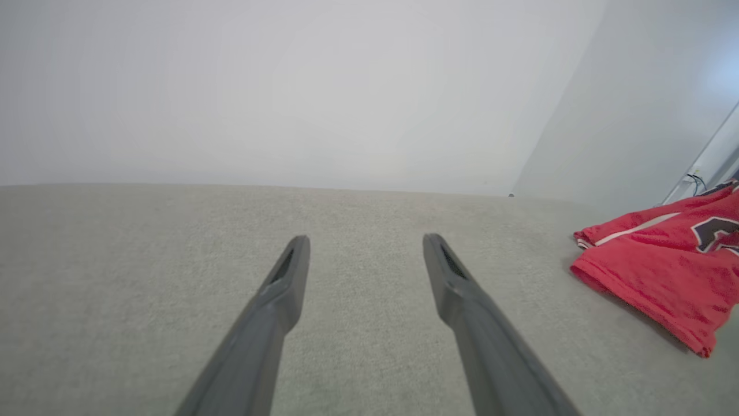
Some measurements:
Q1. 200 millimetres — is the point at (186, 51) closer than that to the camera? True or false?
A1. False

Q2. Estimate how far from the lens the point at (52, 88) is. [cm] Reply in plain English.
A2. From the viewpoint of this photo, the point at (52, 88) is 37.3 centimetres away.

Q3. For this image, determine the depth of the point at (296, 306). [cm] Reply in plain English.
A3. The camera is separated from the point at (296, 306) by 8.2 centimetres.

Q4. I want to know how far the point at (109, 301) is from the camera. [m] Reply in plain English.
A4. The point at (109, 301) sits 0.193 metres from the camera.

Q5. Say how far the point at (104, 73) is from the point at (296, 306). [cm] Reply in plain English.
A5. In the real scene, the point at (104, 73) and the point at (296, 306) are separated by 50.8 centimetres, point to point.

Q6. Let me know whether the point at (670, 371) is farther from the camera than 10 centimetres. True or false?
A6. True

